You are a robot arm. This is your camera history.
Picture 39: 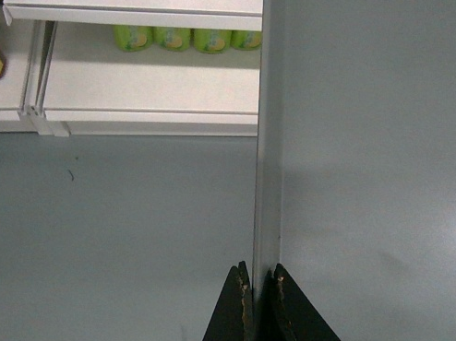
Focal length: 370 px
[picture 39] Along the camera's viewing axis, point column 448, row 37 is 0.13 m out.
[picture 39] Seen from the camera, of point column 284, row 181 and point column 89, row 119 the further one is point column 89, row 119.
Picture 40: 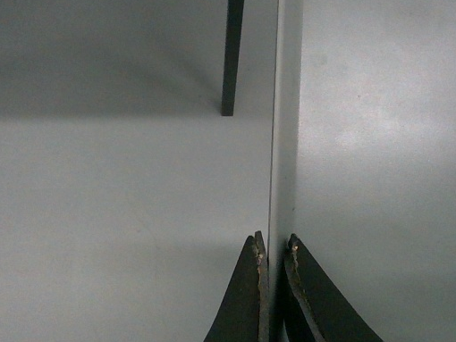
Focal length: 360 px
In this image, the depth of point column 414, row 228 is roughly 0.10 m.
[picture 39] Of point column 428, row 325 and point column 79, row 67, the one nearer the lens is point column 428, row 325.
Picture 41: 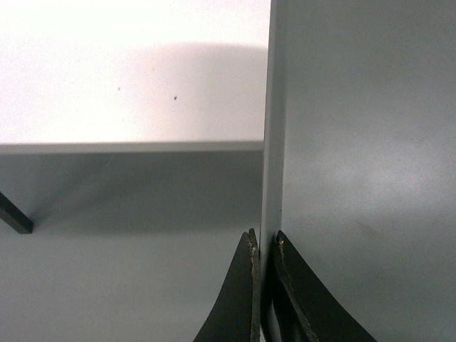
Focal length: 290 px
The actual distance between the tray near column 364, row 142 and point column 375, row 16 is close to 0.06 m.
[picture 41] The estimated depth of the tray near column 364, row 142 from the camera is 0.11 m.
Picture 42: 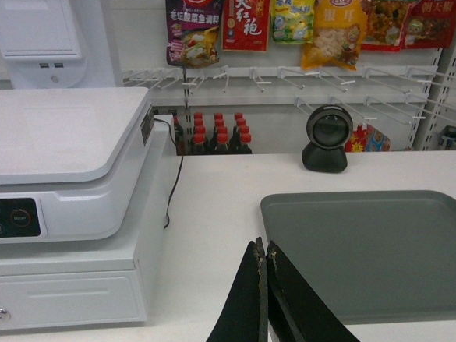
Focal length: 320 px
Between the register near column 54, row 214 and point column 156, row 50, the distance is 0.87 m.
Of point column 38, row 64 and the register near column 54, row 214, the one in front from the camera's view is the register near column 54, row 214.
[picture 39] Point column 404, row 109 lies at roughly 0.12 m from the camera.
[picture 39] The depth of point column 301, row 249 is 0.11 m.
